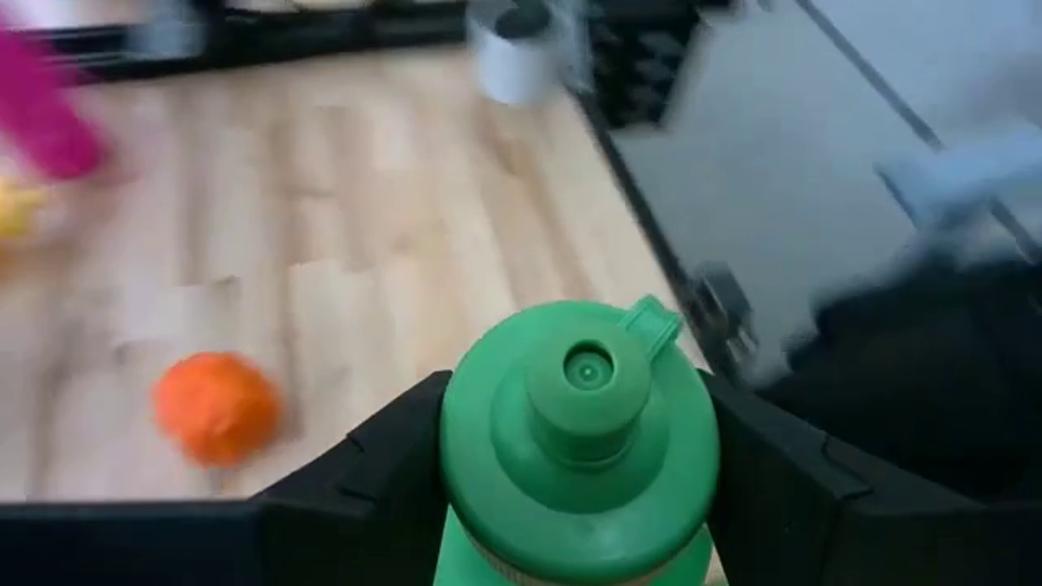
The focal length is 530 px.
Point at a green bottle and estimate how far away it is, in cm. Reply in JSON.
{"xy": [580, 448], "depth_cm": 7.2}
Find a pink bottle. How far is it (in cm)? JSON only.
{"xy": [52, 137], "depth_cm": 44.3}
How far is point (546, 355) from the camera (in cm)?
7.4
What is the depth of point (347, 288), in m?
0.444
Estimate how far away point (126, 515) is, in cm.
3.5
